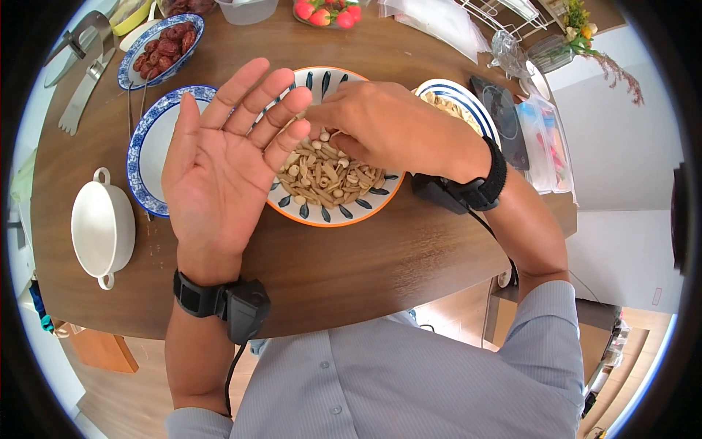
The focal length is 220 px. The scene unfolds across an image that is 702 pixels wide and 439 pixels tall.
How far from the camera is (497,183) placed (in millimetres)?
155

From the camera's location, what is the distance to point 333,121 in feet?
0.58

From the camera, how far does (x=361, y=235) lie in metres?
0.27

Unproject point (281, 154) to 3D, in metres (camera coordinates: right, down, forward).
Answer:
(-0.052, -0.050, 0.164)

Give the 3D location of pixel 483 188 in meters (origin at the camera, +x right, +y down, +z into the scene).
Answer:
(0.111, -0.025, 0.158)

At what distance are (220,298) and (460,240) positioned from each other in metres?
0.33

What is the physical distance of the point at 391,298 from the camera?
0.29 meters

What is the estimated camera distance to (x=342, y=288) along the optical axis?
26.8 centimetres

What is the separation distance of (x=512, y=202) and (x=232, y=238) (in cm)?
24.0

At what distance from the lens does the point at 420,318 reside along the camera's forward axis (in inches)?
48.15

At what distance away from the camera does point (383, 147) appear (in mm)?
171

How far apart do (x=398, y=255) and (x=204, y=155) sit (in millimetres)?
252

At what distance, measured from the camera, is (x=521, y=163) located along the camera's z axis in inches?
15.54

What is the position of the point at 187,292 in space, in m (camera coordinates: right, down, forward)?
(-0.135, 0.062, 0.146)

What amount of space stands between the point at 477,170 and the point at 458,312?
150.9 cm

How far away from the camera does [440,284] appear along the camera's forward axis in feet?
1.03
